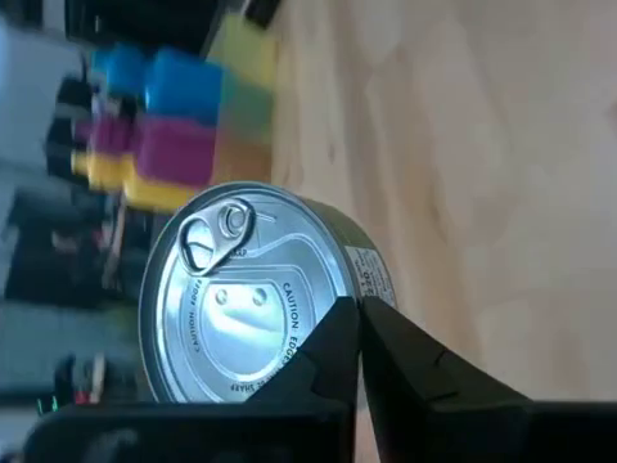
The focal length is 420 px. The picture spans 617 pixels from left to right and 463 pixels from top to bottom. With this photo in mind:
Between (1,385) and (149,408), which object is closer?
(149,408)

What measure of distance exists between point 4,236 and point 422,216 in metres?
3.625

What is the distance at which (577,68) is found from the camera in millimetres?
172

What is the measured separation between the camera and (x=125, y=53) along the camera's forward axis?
462 mm

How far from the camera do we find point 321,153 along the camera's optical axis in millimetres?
381

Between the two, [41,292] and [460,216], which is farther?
[41,292]

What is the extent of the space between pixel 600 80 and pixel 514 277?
3.44 inches

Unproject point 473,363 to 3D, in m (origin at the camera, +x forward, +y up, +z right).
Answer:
(0.192, -0.062, 0.078)

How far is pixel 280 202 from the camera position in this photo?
0.421ft

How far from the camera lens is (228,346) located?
0.437ft

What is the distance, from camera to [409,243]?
0.817 ft

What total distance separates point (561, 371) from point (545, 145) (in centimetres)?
9.5

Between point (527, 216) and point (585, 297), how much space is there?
1.71 inches

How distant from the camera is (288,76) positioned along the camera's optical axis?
501 millimetres

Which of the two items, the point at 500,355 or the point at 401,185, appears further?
the point at 401,185

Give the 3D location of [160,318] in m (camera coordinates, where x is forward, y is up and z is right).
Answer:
(0.148, -0.031, -0.052)

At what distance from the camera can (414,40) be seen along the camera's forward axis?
0.931 ft
